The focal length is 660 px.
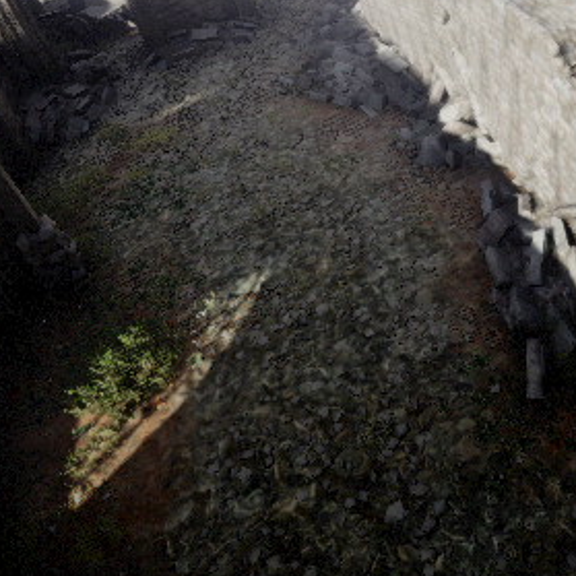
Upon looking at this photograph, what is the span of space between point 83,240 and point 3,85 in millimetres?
7524

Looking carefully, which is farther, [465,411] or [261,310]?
[261,310]

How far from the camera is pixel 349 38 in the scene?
52.6 ft

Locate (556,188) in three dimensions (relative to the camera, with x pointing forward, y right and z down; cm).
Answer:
(804, 345, -126)

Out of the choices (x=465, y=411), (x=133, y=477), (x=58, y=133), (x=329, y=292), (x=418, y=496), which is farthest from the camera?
(x=58, y=133)

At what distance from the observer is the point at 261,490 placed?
7639mm

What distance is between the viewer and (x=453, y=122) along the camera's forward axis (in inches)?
425

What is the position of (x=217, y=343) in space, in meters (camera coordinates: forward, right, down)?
(9.51, -0.91, 0.71)

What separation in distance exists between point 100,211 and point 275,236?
4.35m

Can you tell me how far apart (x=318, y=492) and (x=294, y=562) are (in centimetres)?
72

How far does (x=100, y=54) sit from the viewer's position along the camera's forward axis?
70.2ft

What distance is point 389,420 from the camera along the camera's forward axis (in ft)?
25.0

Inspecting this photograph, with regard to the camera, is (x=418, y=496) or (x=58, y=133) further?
(x=58, y=133)

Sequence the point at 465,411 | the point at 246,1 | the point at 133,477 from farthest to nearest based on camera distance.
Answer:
the point at 246,1 > the point at 133,477 > the point at 465,411

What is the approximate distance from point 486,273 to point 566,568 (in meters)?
3.77

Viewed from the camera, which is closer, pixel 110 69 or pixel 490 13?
pixel 490 13

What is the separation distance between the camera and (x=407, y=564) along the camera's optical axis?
6.48m

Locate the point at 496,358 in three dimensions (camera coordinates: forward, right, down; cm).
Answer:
(766, 245, 80)

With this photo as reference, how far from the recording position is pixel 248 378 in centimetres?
885

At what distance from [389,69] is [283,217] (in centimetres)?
511

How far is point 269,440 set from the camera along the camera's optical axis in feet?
26.4

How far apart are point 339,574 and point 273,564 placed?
69 cm

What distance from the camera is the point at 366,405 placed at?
7.88 metres
